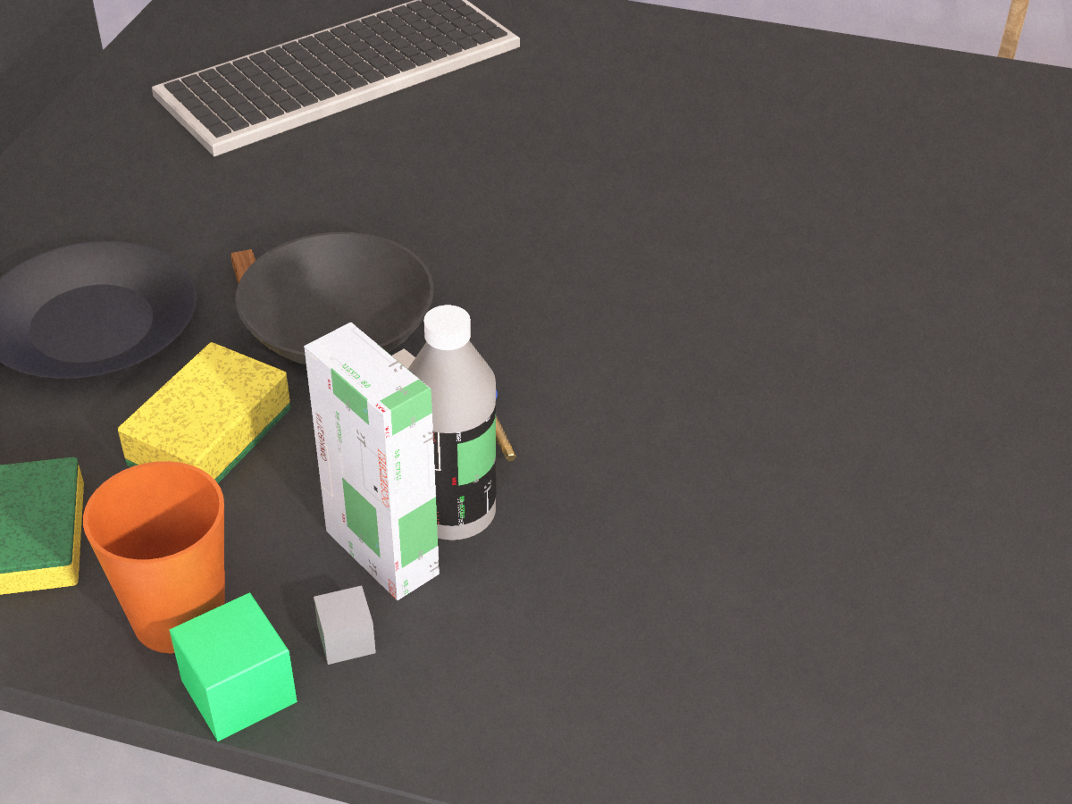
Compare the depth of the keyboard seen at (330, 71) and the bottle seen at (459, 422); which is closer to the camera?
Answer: the bottle
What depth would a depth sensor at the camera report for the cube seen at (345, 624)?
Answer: 96.9 cm
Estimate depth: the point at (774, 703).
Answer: 96.9 cm
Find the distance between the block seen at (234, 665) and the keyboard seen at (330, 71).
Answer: 76.5 cm
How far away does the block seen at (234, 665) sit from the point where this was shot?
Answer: 91.5 cm
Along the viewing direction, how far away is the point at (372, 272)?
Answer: 125.7 cm
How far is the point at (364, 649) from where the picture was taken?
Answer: 98.7 cm
